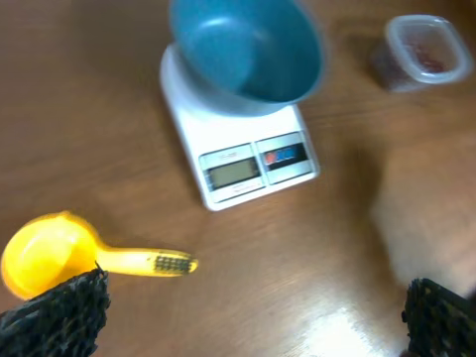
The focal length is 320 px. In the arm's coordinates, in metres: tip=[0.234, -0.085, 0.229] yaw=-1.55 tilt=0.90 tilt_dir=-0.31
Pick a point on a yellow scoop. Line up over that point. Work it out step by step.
Yellow scoop: at (54, 251)
Going straight down, the gripper lands at: (161, 300)
Offset right in the picture ≈ -0.093 m
Offset up in the picture ≈ 0.036 m
Picture right, in the arm's axes = (cos(yaw), sin(yaw)) = (cos(-1.55), sin(-1.55)) = (0.021, -1.000)
Picture up, in the arm's axes = (-sin(yaw), cos(yaw)) = (1.000, 0.021)
Move = offset right × picture right + offset up × picture up = -0.093 × (0.021, -1.000) + 0.036 × (1.000, 0.021) = (0.034, 0.094) m
Target = tip + move = (0.234, -0.085) + (0.034, 0.094) = (0.268, 0.009) m
Length of the move = √(0.034² + 0.094²) = 0.100 m
Lined up before the move (within 0.02 m)? 0.100 ≥ 0.02, so no
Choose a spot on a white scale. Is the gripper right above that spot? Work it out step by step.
White scale: at (252, 158)
Going straight down, the gripper lands at: (161, 300)
Offset right in the picture ≈ 0.082 m
Offset up in the picture ≈ 0.157 m
Picture right, in the arm's axes = (cos(yaw), sin(yaw)) = (cos(-1.55), sin(-1.55)) = (0.021, -1.000)
Picture up, in the arm's axes = (-sin(yaw), cos(yaw)) = (1.000, 0.021)
Move = offset right × picture right + offset up × picture up = 0.082 × (0.021, -1.000) + 0.157 × (1.000, 0.021) = (0.159, -0.079) m
Target = tip + move = (0.234, -0.085) + (0.159, -0.079) = (0.393, -0.164) m
Length of the move = √(0.159² + (-0.079)²) = 0.178 m
Lined up (within 0.02 m)? 0.178 ≥ 0.02, so no
